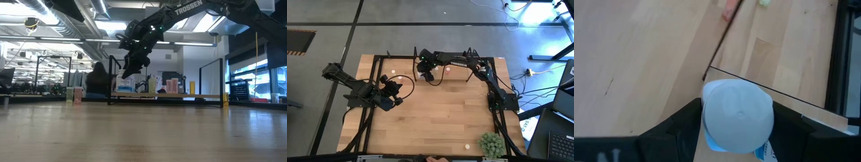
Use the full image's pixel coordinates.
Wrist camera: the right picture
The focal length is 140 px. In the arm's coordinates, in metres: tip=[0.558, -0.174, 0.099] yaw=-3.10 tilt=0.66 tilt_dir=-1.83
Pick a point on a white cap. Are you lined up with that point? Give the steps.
White cap: at (737, 114)
Where the gripper would land if lowered vertically: (730, 105)
Error right in the image ≈ -0.002 m
Error up in the image ≈ -0.007 m
Image right, in the arm's axes = (cos(yaw), sin(yaw)) = (cos(-3.10), sin(-3.10)) = (-0.999, -0.042)
Image up, in the arm's axes = (-sin(yaw), cos(yaw)) = (0.042, -0.999)
Move = error right * image right + error up * image up = -0.002 * (-0.999, -0.042) + (-0.007) * (0.042, -0.999) = (0.002, 0.007) m
New position = tip + move = (0.558, -0.174) + (0.002, 0.007) = (0.560, -0.167) m
Distance to move = sqrt(0.002^2 + 0.007^2) = 0.007 m
Lined up (within 0.02 m)? 0.007 < 0.02, so yes
